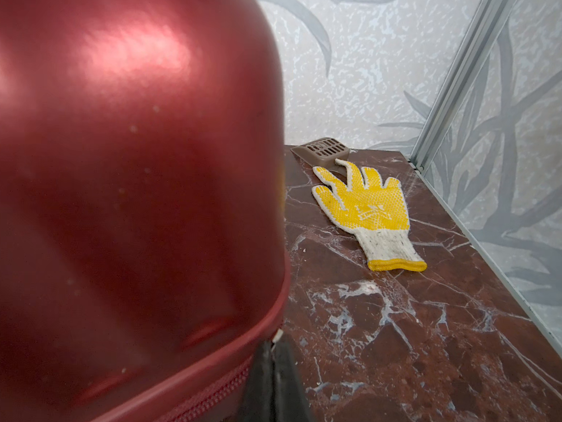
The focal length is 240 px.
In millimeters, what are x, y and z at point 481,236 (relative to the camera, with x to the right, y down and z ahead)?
(345, 41, 436)

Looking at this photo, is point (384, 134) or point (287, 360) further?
point (384, 134)

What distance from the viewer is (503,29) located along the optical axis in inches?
16.17

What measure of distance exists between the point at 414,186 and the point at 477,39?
9.71 inches

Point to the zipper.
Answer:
(209, 392)

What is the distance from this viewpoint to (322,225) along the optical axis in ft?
1.197

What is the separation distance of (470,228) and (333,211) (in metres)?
0.278

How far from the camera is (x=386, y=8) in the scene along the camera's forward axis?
423mm

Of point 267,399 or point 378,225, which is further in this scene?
point 378,225

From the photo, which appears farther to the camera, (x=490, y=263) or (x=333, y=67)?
(x=333, y=67)

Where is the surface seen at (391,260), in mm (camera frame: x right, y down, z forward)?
(136, 58, 309)

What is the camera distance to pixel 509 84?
40.1 cm

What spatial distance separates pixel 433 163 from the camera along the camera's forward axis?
558 mm

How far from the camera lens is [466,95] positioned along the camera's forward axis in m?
0.475

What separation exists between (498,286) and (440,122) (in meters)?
0.328

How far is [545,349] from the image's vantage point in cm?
26.4

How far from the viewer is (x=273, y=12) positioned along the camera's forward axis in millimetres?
417

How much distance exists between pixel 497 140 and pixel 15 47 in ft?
1.819
